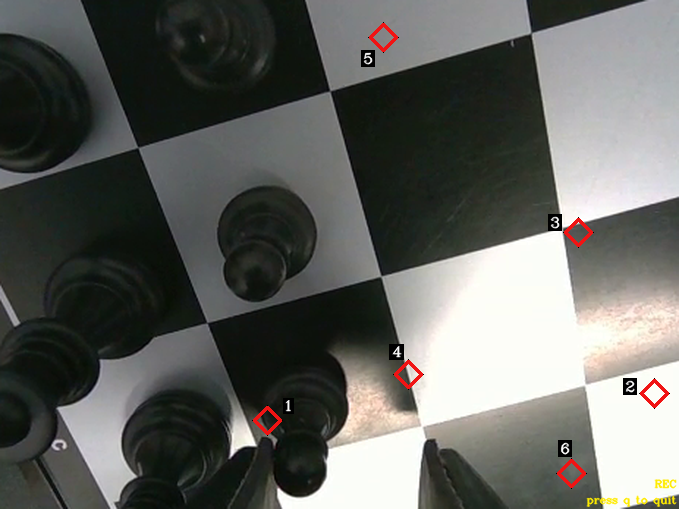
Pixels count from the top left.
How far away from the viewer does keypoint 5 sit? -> About 3.4 inches.
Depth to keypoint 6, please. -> About 4.4 inches.
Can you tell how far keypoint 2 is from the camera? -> About 4.2 inches.
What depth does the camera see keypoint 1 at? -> About 4.0 inches.
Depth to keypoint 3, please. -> About 3.8 inches.
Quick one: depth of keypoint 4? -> About 4.1 inches.
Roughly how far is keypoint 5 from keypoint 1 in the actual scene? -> About 2.6 inches.
